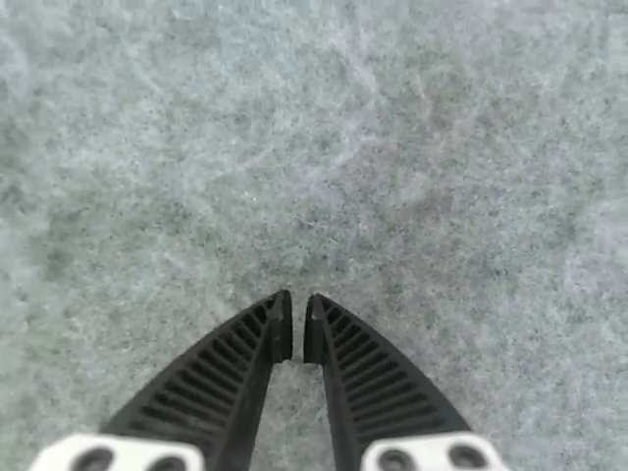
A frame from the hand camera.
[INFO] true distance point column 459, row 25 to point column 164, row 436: 16.0 centimeters.
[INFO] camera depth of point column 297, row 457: 13.7 centimeters.
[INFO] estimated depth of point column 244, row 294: 14.1 centimeters.
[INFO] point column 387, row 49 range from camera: 15.8 centimeters.
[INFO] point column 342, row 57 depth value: 15.5 centimeters.
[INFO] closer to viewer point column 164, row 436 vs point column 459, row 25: Point column 164, row 436.
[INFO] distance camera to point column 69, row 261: 13.7 centimeters.
